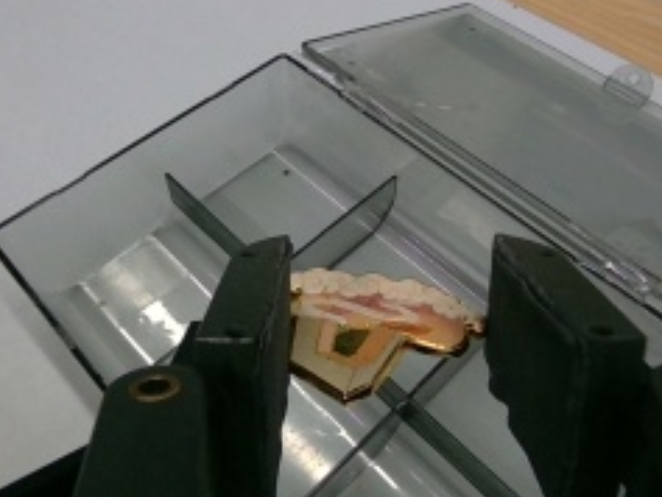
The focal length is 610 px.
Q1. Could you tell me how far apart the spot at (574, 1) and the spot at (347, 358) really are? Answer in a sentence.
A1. Measured point to point, the spot at (574, 1) and the spot at (347, 358) are 33.6 centimetres apart.

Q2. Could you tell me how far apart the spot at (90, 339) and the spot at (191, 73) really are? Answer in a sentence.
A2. Measured point to point, the spot at (90, 339) and the spot at (191, 73) are 14.1 centimetres apart.

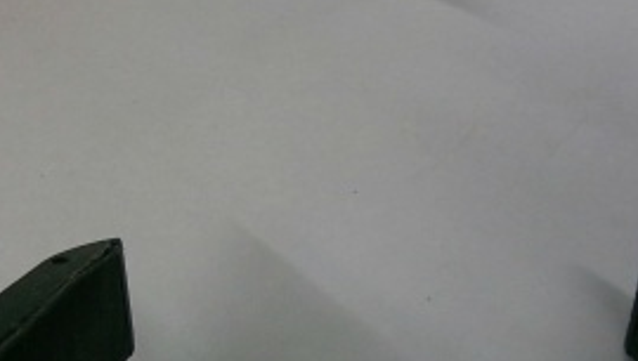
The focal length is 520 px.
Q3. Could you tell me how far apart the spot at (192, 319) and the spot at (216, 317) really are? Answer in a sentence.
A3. Measured point to point, the spot at (192, 319) and the spot at (216, 317) are 0.6 centimetres apart.

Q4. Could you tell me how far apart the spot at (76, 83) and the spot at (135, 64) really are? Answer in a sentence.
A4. Measured point to point, the spot at (76, 83) and the spot at (135, 64) are 1.9 centimetres apart.

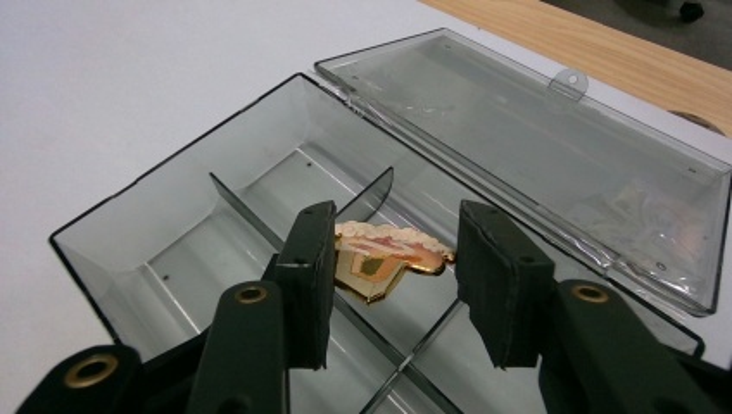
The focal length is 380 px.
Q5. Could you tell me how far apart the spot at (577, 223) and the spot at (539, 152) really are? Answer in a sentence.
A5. Measured point to point, the spot at (577, 223) and the spot at (539, 152) are 7.7 centimetres apart.

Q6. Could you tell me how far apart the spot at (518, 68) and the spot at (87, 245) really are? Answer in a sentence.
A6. Measured point to point, the spot at (518, 68) and the spot at (87, 245) are 24.7 centimetres apart.

